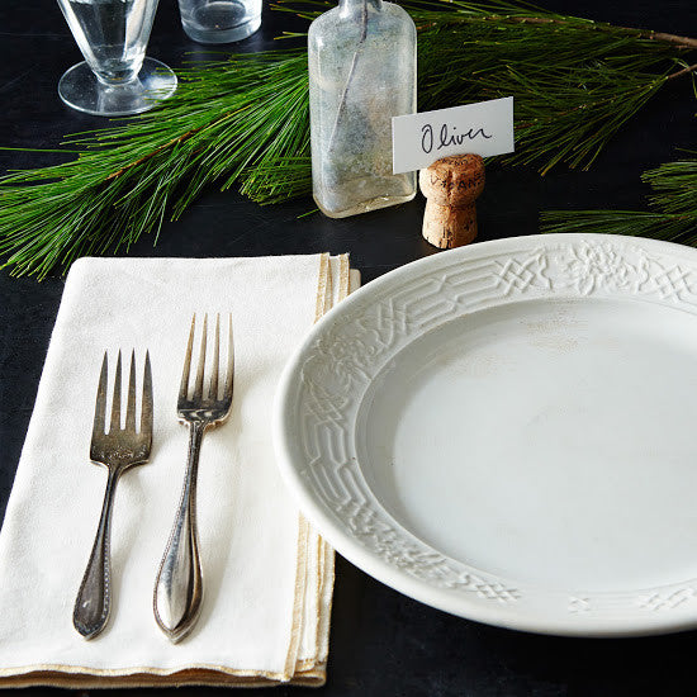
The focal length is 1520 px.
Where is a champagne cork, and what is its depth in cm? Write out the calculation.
Location: (451, 199)
Edge pixels: (444, 249), (459, 155)
Apparent size = sqrt((459 - 444)**2 + (249 - 155)**2) = 95 px
Physical size ~ 5.1 cm
Distance from the camera = focal length * physical size / apparent size = 1520 * 5.1 / 95 = 81.6 cm
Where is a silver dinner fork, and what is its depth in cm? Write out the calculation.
Location: (184, 530)
Edge pixels: (171, 639), (217, 317)
Apparent size = sqrt((217 - 171)**2 + (639 - 317)**2) = 325 px
Physical size ~ 13.9 cm
Distance from the camera = focal length * physical size / apparent size = 1520 * 13.9 / 325 = 65.0 cm
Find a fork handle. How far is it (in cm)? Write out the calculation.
Location: (181, 555)
Edge pixels: (174, 641), (197, 421)
Apparent size = sqrt((197 - 174)**2 + (641 - 421)**2) = 221 px
Physical size ~ 9.4 cm
Distance from the camera = focal length * physical size / apparent size = 1520 * 9.4 / 221 = 64.7 cm
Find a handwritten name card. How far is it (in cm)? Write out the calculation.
Location: (451, 133)
Edge pixels: (392, 147), (512, 119)
Apparent size = sqrt((512 - 392)**2 + (147 - 119)**2) = 123 px
Physical size ~ 6.6 cm
Distance from the camera = focal length * physical size / apparent size = 1520 * 6.6 / 123 = 81.6 cm
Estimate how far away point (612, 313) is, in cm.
76.5
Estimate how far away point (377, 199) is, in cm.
86.1
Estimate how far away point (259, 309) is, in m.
0.784
